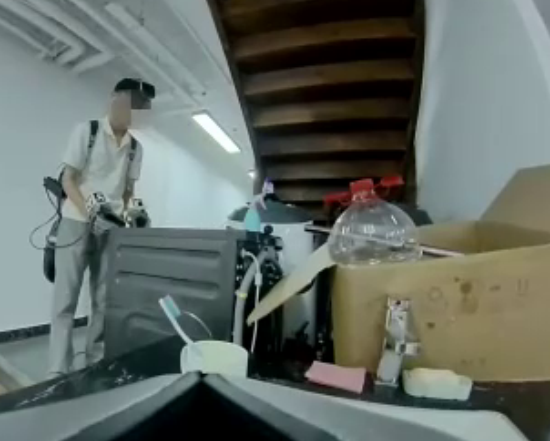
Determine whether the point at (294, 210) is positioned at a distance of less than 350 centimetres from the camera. yep
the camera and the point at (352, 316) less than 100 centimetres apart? yep
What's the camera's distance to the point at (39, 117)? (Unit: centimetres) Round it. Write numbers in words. one hundred forty-six centimetres
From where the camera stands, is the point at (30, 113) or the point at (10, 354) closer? the point at (10, 354)
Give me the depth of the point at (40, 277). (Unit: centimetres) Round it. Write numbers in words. one hundred forty-nine centimetres
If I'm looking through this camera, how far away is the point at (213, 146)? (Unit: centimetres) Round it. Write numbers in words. three hundred eighty-three centimetres
